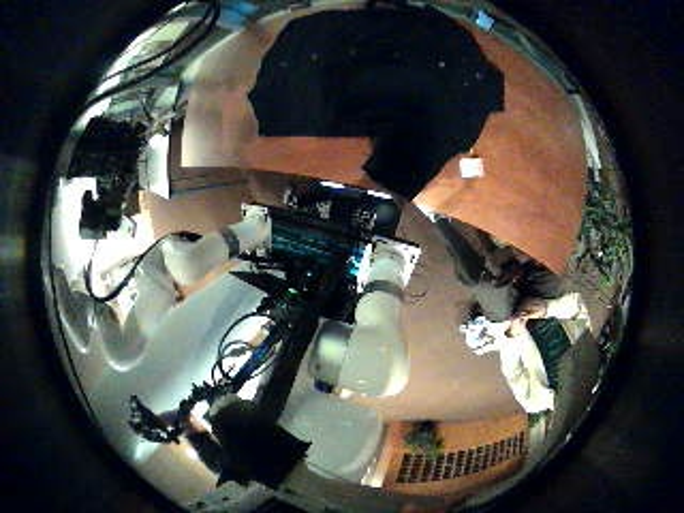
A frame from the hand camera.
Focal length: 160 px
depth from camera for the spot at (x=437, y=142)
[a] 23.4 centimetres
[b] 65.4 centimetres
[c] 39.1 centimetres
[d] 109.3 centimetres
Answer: a
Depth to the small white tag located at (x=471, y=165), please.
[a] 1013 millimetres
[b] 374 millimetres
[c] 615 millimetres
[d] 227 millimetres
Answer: d
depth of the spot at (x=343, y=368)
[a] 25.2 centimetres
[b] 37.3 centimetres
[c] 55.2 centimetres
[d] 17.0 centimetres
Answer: d
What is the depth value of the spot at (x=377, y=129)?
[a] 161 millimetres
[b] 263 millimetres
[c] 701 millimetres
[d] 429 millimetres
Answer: b
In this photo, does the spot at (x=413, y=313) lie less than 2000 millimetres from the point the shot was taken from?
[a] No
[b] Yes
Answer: b
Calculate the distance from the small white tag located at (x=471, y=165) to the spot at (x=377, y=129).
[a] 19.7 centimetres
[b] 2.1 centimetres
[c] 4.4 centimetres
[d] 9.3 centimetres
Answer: a
